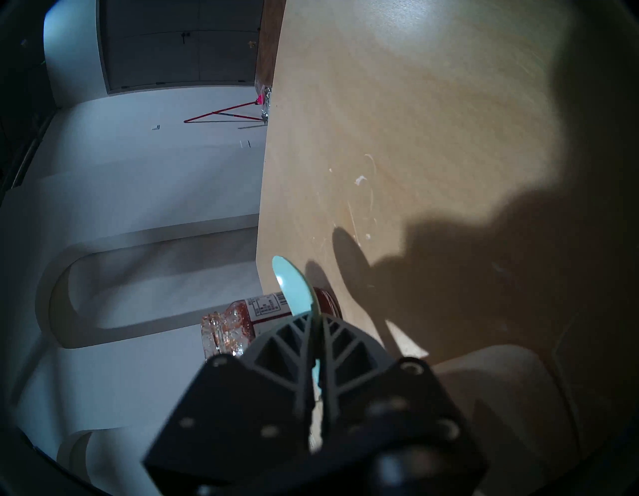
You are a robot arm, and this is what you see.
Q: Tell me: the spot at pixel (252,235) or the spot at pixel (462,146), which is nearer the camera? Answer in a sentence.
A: Looking at the spot at pixel (252,235) and the spot at pixel (462,146), the camera sits closer to the spot at pixel (462,146).
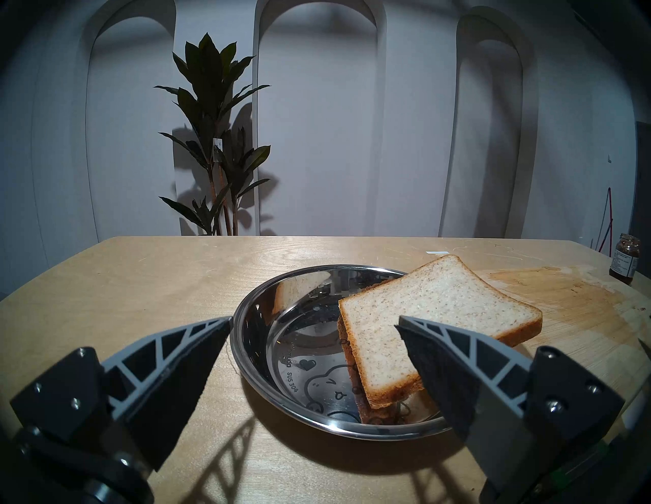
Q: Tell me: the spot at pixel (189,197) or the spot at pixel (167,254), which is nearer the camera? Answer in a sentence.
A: Looking at the spot at pixel (189,197) and the spot at pixel (167,254), the camera sits closer to the spot at pixel (167,254).
